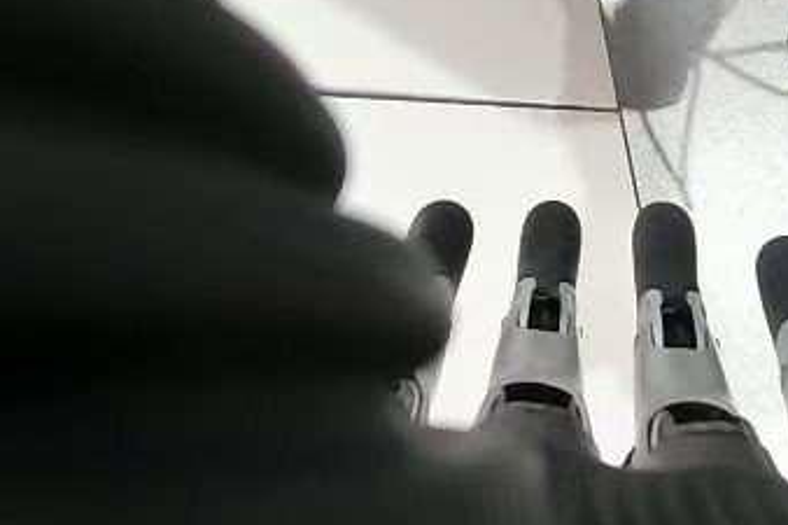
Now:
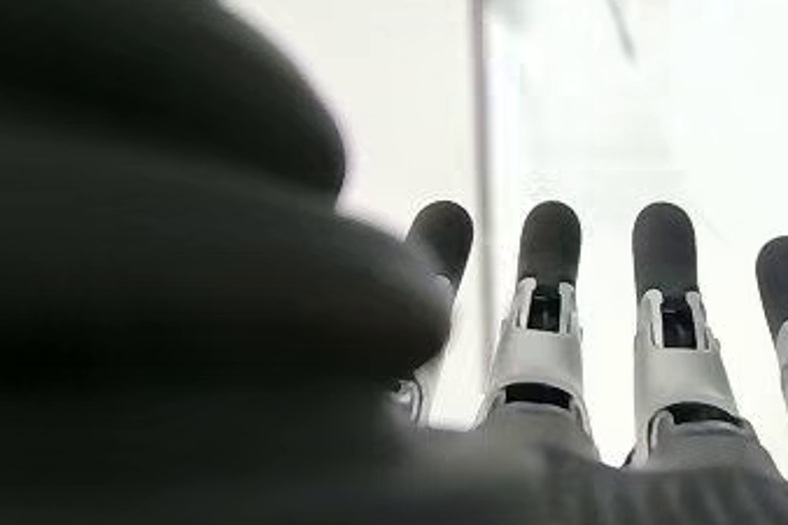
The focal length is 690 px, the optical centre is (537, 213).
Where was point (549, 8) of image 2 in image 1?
[725, 288]
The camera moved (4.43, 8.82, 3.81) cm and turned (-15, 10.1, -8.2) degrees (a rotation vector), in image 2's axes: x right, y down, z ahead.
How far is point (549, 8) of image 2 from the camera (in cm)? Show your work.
In image 1: (725, 288)
Lens distortion: small
Corrected for the turn = (725, 288) rotated by (15, -10.1, 8.2) degrees = (600, 124)
Parallax in y = 124 - 8 = 116 px
Pixels from centre = 124 - 213 = -89 px
Depth = (focal length * move down - pixels from centre * move ahead) / parallax = (690 * 8.82 - (-89) * 3.81) / 116 = (6085.8 - (-339.09)) / 116 = 6424.89 / 116 = 55.4 cm
